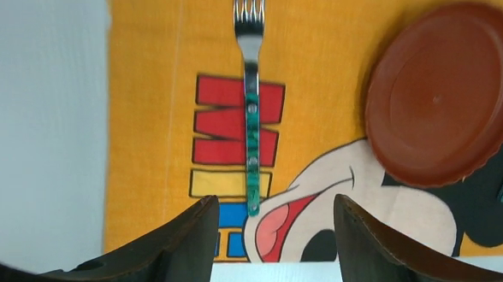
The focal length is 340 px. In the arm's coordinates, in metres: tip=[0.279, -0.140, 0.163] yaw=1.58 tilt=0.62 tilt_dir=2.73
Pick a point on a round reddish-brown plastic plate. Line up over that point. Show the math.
Round reddish-brown plastic plate: pixel (448, 87)
Going straight down, the gripper lands at: (229, 133)
Error right in the picture ≈ 0.213 m
Error up in the picture ≈ 0.032 m
Picture right, in the arm's axes = (cos(yaw), sin(yaw)) = (cos(1.58), sin(1.58)) = (-0.009, 1.000)
Picture up, in the arm's axes = (-sin(yaw), cos(yaw)) = (-1.000, -0.009)
Move = error right × picture right + error up × picture up = 0.213 × (-0.009, 1.000) + 0.032 × (-1.000, -0.009) = (-0.034, 0.213) m
Target = tip + move = (0.279, -0.140) + (-0.034, 0.213) = (0.245, 0.073) m
Distance to move = √((-0.034)² + 0.213²) = 0.216 m
Lined up to begin with (within 0.02 m)? 0.216 ≥ 0.02, so no
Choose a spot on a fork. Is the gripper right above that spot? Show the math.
Fork: pixel (248, 11)
Going straight down, the gripper lands at: (229, 133)
Error right in the picture ≈ 0.019 m
Error up in the picture ≈ 0.096 m
Picture right, in the arm's axes = (cos(yaw), sin(yaw)) = (cos(1.58), sin(1.58)) = (-0.009, 1.000)
Picture up, in the arm's axes = (-sin(yaw), cos(yaw)) = (-1.000, -0.009)
Move = error right × picture right + error up × picture up = 0.019 × (-0.009, 1.000) + 0.096 × (-1.000, -0.009) = (-0.096, 0.018) m
Target = tip + move = (0.279, -0.140) + (-0.096, 0.018) = (0.183, -0.122) m
Distance to move = √((-0.096)² + 0.018²) = 0.098 m
Lined up (within 0.02 m)? 0.098 ≥ 0.02, so no
